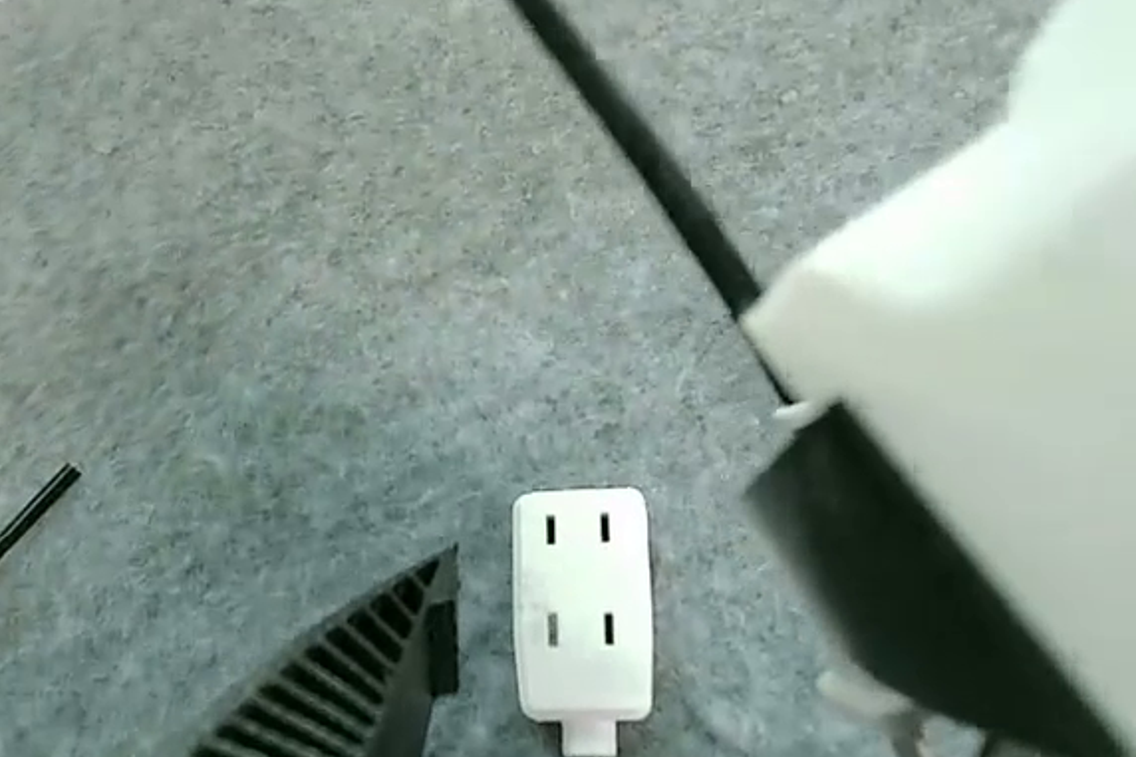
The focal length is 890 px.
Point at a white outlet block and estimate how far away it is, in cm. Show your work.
Position in the image: (578, 606)
Endpoints: (580, 489), (587, 755)
Span in pixels = √((587 - 580)² + (755 - 489)²) = 266 px
Actual span ≈ 5.6 cm
Distance = focal length · actual span / span in pixels = 890 · 5.6 / 266 = 18.7 cm
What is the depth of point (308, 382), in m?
0.25
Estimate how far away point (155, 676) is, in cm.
22.3
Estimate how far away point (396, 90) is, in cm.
29.5
